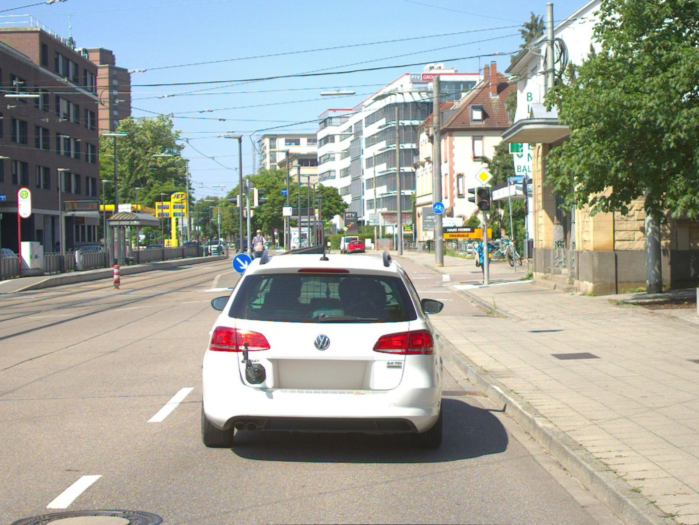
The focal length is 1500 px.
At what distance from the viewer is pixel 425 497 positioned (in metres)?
9.14

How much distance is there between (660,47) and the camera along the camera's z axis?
28652 mm

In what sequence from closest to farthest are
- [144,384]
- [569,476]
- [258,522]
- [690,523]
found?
[690,523] → [258,522] → [569,476] → [144,384]

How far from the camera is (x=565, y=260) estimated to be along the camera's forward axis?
4273cm

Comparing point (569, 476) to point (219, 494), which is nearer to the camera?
point (219, 494)

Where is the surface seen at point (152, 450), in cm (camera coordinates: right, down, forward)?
(-145, 137, 1103)

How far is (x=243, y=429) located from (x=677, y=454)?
293cm

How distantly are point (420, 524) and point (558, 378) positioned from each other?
802 centimetres

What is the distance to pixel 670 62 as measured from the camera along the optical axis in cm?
2891

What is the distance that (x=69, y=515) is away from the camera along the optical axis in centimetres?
857

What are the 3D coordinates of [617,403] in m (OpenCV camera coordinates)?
(2.37, 1.24, 13.25)

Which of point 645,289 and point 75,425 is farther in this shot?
point 645,289

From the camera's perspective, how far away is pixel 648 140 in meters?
28.3

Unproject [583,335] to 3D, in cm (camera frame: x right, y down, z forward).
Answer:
(355, 109, 2261)

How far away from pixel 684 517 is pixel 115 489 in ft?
11.5

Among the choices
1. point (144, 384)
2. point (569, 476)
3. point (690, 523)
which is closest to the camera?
point (690, 523)

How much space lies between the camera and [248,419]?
9.76m

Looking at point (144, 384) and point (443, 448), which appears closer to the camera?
point (443, 448)

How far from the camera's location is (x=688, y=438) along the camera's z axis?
35.3 ft

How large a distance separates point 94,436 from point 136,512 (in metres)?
3.41

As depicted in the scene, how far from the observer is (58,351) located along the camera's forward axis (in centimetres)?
2184

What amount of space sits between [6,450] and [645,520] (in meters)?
5.37

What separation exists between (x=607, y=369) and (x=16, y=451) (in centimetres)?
752
